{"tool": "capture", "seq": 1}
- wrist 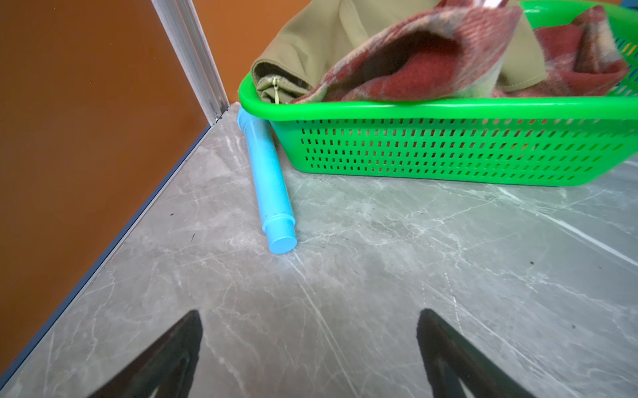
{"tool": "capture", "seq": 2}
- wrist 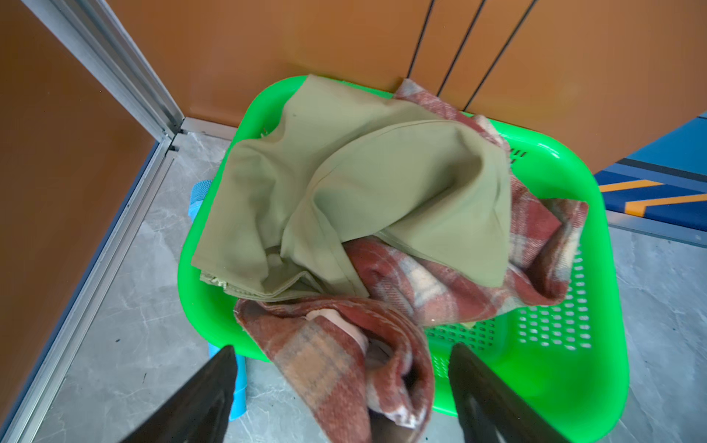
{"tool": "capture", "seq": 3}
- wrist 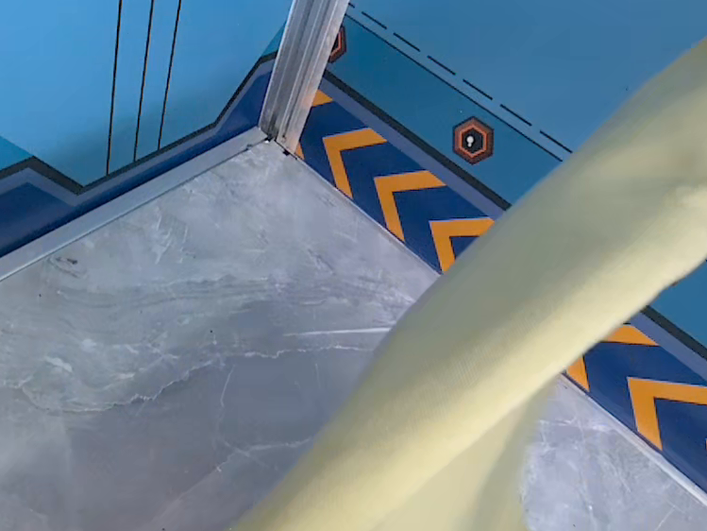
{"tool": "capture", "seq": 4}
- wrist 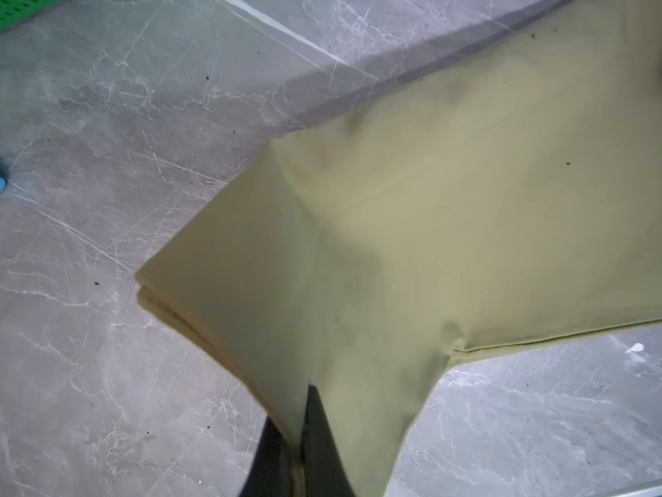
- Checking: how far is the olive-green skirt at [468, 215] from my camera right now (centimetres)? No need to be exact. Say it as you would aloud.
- twenty-two centimetres
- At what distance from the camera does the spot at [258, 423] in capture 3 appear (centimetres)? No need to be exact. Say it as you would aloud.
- fifty-three centimetres
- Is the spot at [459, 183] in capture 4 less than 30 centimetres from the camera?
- yes
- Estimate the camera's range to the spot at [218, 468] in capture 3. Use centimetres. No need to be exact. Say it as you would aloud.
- forty-nine centimetres
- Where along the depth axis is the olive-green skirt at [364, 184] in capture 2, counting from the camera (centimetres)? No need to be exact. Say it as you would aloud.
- twenty-one centimetres
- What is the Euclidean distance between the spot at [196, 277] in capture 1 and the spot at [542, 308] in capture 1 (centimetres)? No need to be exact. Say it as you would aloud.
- twenty-seven centimetres
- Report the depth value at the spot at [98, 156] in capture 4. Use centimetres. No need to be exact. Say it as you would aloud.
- twenty centimetres
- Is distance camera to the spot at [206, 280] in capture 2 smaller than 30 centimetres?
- yes
